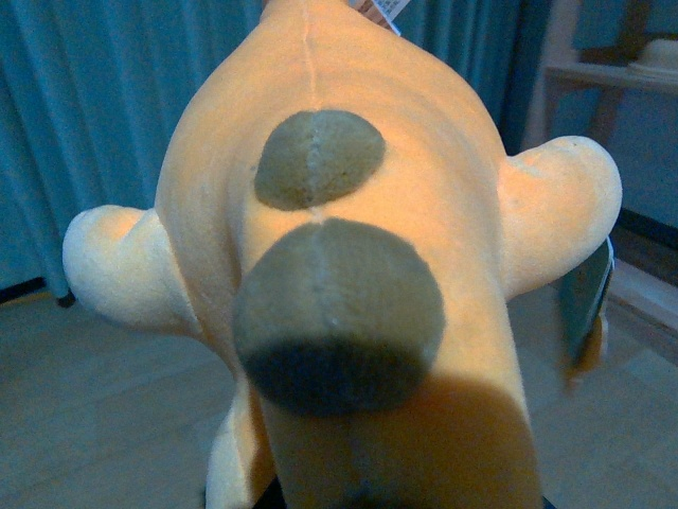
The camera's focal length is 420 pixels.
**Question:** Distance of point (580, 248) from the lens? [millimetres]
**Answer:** 123

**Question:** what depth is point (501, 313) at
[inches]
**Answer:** 2.7

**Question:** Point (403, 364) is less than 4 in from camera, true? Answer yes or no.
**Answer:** yes

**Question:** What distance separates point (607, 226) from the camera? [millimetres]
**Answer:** 125

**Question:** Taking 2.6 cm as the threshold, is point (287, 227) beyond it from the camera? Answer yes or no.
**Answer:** yes

